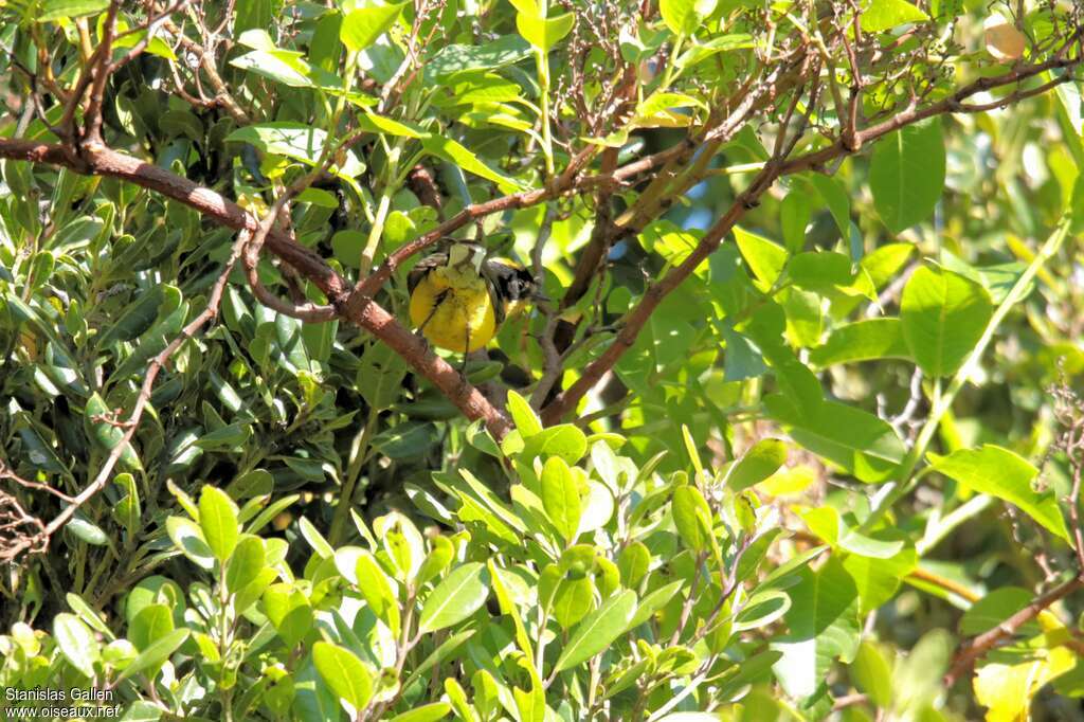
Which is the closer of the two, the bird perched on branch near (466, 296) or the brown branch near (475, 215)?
The brown branch.
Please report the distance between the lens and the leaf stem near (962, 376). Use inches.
38.5in.
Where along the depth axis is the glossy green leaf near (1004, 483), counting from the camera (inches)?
36.1in.
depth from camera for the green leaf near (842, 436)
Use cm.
95.1cm.
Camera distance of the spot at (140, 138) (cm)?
93.7cm.
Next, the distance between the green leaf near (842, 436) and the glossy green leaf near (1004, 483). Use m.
0.087m.
